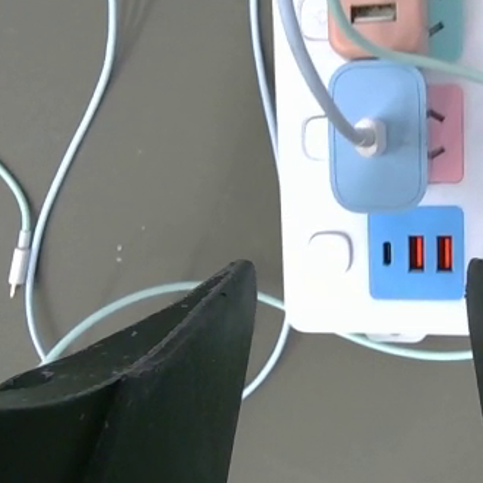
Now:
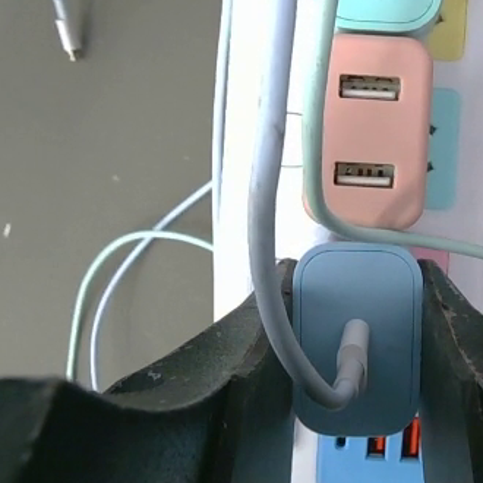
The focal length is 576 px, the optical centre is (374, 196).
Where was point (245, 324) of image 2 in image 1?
on the gripper
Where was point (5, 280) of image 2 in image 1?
out of view
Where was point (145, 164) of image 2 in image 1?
out of view
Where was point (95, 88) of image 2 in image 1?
out of view
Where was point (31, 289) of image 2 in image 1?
out of view
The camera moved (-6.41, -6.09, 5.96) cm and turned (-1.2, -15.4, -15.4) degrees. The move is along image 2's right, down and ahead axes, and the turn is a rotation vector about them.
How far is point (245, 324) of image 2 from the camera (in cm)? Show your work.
In image 1: it moves with the camera, so can't triangulate
Estimated depth ≈ 9.9 cm
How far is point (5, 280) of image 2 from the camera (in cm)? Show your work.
In image 1: out of view, so can't triangulate
Estimated depth ≈ 31.4 cm
